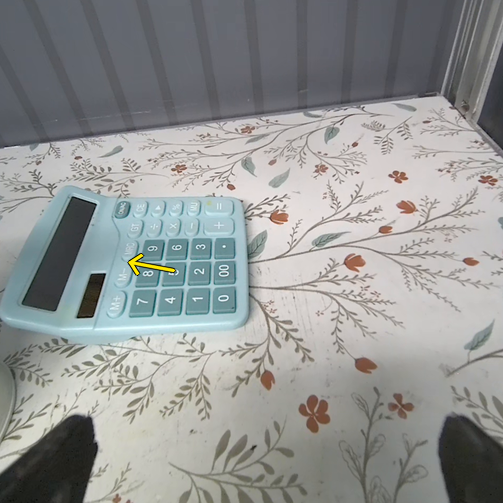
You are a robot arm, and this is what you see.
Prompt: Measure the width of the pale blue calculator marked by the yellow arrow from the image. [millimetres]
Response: 148 mm

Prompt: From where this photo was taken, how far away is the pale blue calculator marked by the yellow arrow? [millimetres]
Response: 248 mm

